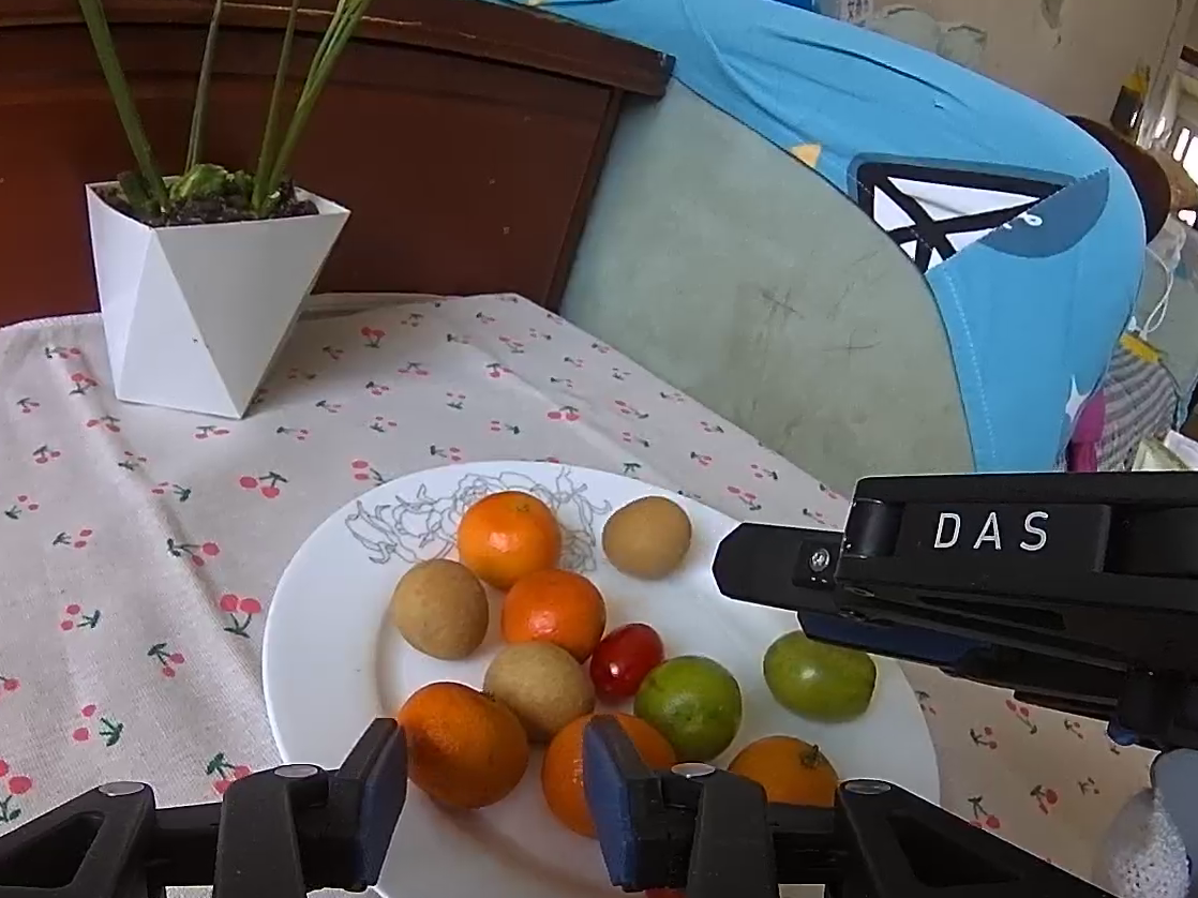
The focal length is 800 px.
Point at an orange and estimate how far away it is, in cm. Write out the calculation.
Position in the image: (464, 739)
Opposite edges: (402, 708), (517, 784)
Span in pixels = √((517 - 402)² + (784 - 708)²) = 138 px
True span ≈ 3.2 cm
Depth = focal length × true span / span in pixels = 800 × 3.2 / 138 = 18.6 cm
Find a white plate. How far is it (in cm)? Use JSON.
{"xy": [499, 880], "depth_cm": 16.7}
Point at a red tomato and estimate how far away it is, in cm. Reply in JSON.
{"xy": [625, 657], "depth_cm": 21.7}
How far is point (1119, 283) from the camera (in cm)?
28.1
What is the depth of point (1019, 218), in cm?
29.7
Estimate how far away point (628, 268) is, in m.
0.49
